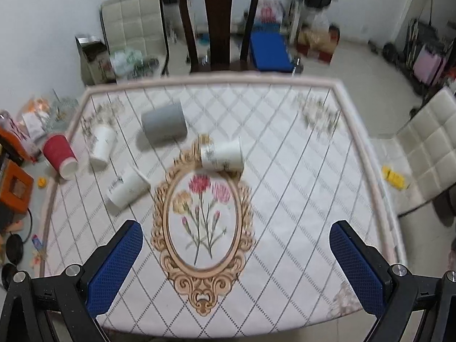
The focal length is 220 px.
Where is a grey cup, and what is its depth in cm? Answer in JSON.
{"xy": [164, 123], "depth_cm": 47.9}
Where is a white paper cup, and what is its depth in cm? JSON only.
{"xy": [132, 184], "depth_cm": 41.1}
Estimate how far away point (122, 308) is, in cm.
32.4
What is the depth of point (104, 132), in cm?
47.2
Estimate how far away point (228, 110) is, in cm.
59.1
